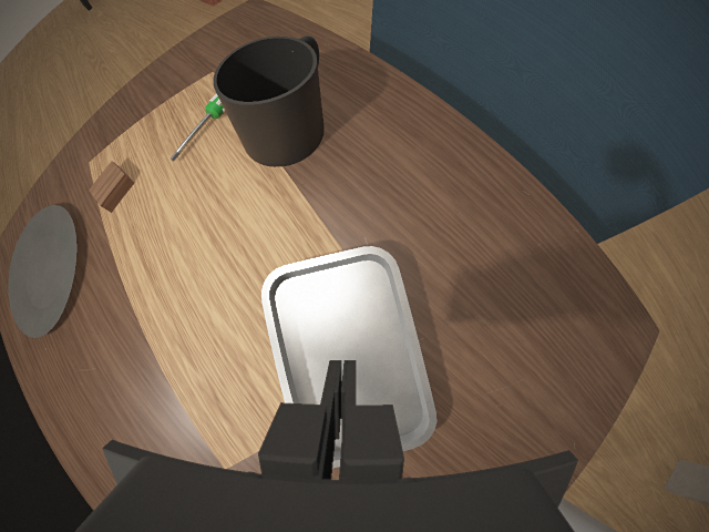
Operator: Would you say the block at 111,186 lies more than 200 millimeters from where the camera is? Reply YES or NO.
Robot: YES
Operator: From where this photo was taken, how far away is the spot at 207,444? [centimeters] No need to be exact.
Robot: Maybe 23 centimeters.
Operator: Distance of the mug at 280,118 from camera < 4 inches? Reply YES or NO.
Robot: NO
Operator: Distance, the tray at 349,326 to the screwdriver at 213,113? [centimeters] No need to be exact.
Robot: Close to 26 centimeters.
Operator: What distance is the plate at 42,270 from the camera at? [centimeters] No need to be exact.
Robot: About 26 centimeters.
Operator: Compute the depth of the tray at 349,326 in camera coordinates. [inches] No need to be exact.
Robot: It's roughly 10 inches from the lens.
